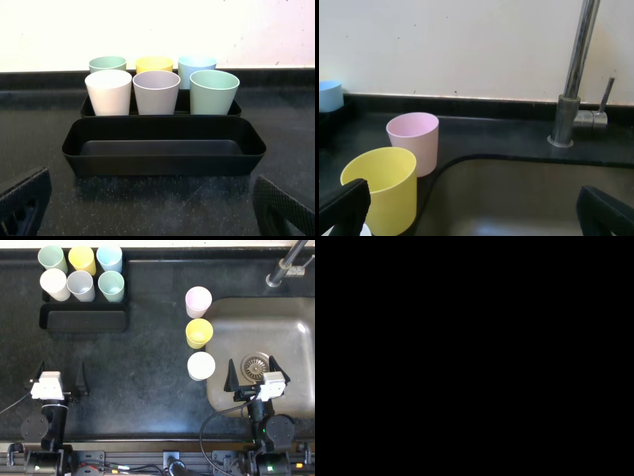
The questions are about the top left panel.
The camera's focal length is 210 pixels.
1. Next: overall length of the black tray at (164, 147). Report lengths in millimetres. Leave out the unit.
266
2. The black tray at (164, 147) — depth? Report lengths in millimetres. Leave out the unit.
336
